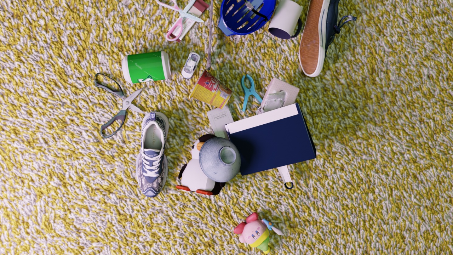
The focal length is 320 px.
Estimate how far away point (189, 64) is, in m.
1.03
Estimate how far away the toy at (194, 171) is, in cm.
102.1
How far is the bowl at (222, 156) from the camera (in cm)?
94.2
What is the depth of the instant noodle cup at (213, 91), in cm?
101.9
